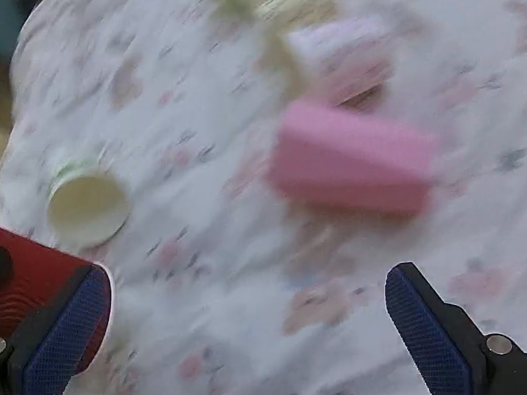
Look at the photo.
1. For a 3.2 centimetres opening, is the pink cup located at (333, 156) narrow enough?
No.
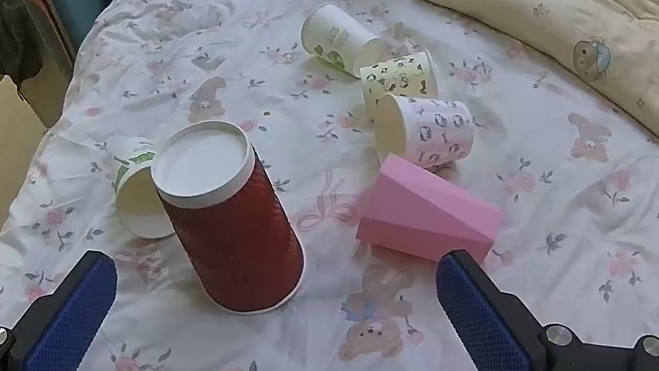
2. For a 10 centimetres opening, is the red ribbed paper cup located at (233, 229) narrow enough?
Yes.
